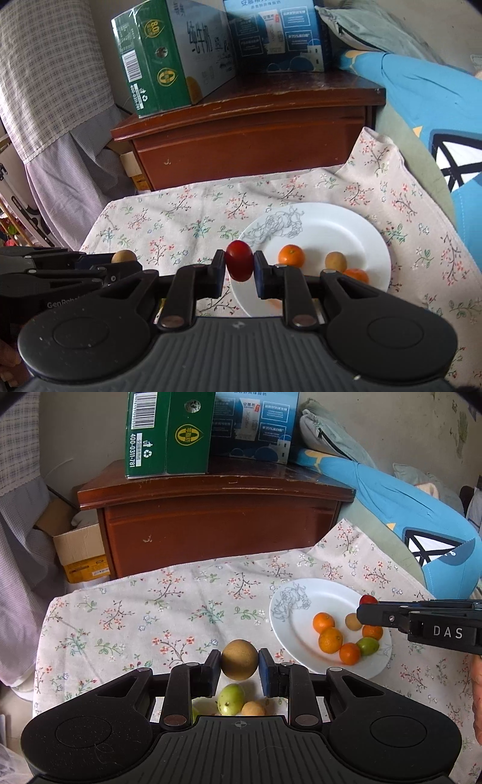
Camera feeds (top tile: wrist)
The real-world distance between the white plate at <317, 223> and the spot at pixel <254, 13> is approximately 50.6 centimeters.
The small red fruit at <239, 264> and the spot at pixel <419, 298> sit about 23.1 centimeters from each other.
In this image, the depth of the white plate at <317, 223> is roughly 31.4 centimeters.
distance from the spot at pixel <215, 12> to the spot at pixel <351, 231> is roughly 54.0 centimeters
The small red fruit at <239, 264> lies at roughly 13.8 centimeters from the camera.
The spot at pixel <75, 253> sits 17.7 centimeters from the camera.
